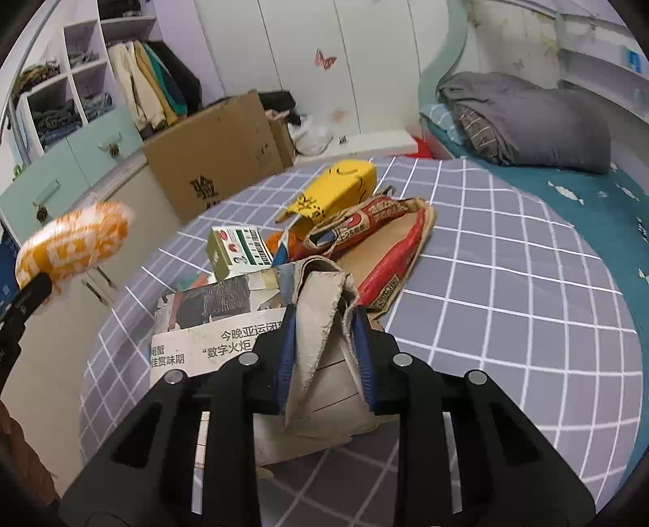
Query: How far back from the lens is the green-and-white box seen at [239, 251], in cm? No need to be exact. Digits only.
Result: 19
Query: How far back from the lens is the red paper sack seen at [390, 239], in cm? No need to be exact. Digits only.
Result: 17
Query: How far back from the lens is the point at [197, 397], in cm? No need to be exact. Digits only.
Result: 6
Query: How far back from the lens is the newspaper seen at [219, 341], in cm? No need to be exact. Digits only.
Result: 12
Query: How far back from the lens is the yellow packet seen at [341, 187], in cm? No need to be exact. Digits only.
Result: 21
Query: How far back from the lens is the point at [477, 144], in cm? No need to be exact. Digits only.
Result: 76
